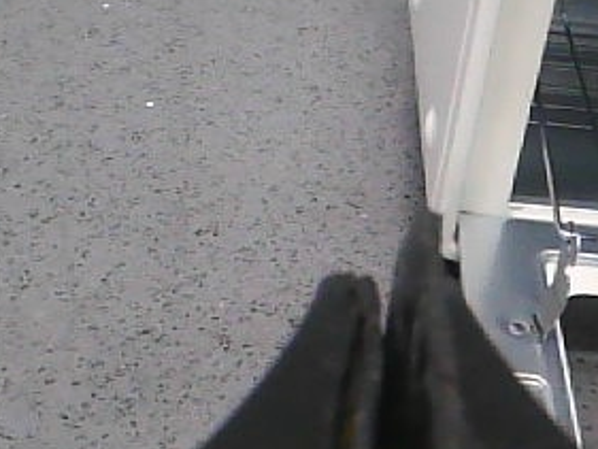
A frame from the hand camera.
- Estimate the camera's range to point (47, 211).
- ~432 mm
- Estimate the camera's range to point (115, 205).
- ~439 mm
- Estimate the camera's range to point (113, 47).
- ~541 mm
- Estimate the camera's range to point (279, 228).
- ~435 mm
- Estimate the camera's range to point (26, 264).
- ~407 mm
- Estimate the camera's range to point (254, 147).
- ~480 mm
